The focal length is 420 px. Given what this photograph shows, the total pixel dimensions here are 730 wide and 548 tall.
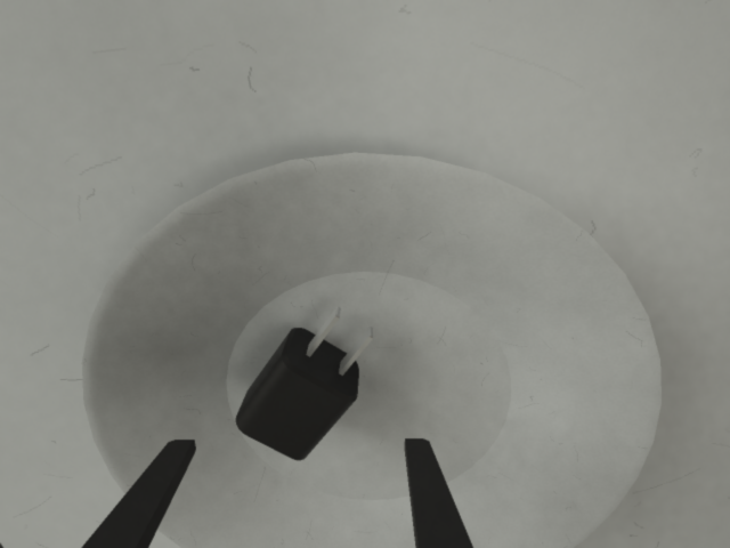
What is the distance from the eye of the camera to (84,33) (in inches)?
4.72

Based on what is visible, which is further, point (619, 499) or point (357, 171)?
point (619, 499)

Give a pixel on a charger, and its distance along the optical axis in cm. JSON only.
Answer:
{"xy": [301, 391], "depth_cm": 13.3}

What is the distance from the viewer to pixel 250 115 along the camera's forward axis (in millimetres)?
127

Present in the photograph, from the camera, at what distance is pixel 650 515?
0.190m

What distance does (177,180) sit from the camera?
0.136 metres

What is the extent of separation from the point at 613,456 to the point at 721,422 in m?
0.057

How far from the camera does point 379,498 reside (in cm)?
18.6

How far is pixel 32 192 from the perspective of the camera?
139mm

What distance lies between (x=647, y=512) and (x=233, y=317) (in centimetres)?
19.9

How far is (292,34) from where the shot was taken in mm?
118

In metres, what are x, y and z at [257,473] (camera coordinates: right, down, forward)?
(-0.045, 0.084, 0.179)

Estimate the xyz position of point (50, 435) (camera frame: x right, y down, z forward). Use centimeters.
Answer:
(-13.5, 6.9, 18.3)

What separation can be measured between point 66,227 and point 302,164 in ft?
0.305

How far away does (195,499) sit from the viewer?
17.2 cm

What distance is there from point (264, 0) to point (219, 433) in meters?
0.152

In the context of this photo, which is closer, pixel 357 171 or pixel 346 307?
pixel 357 171

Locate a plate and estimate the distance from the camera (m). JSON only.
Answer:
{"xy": [443, 363], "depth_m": 0.156}

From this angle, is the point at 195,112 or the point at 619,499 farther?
the point at 619,499
